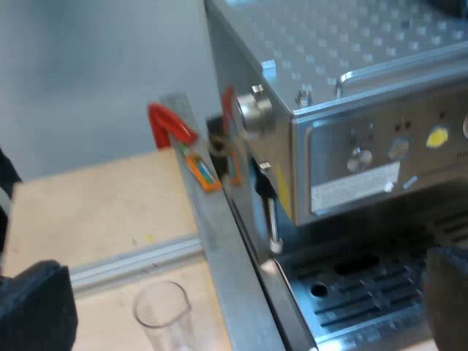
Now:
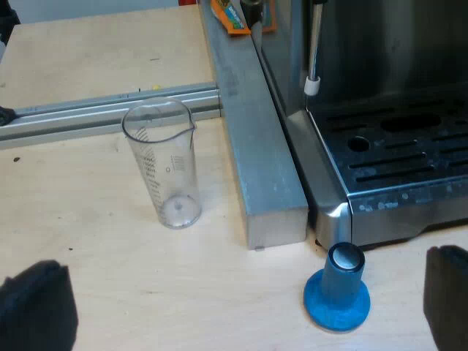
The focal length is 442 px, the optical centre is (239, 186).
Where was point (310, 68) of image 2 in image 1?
[273, 235]
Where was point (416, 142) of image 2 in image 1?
[363, 283]
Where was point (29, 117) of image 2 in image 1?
hidden
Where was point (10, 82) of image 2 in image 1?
[21, 245]
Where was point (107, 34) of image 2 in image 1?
[100, 186]
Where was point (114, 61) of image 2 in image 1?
[109, 214]
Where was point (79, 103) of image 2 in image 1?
[86, 266]
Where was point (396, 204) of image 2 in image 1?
[354, 345]
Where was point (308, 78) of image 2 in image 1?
[272, 241]
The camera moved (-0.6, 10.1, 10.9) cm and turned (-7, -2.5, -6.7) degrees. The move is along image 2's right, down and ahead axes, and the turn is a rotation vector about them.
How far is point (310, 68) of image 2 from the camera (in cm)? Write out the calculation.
Same point in image 1: (273, 235)
Lens distortion: small
With the camera's turn undone = (273, 235) rotated by (7, 2.5, 6.7) degrees = (289, 186)
Shift in y = 186 - 68 = 118 px
Pixels from centre = 186 - 186 = 0 px
Depth = (focal length * move down - pixels from centre * move ahead) / shift = (442 * 10.1 - 0 * 10.9) / 118 = (4464.2 - 0) / 118 = 4464.2 / 118 = 37.8 cm
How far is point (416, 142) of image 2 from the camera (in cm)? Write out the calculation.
Same point in image 1: (363, 283)
Lens distortion: small
With the camera's turn undone = (363, 283) rotated by (7, 2.5, 6.7) degrees = (372, 243)
Shift in y = 243 - 142 = 101 px
Pixels from centre = 243 - 186 = 57 px
Depth = (focal length * move down - pixels from centre * move ahead) / shift = (442 * 10.1 - 57 * 10.9) / 101 = (4464.2 - 621.3) / 101 = 3842.9 / 101 = 38.0 cm
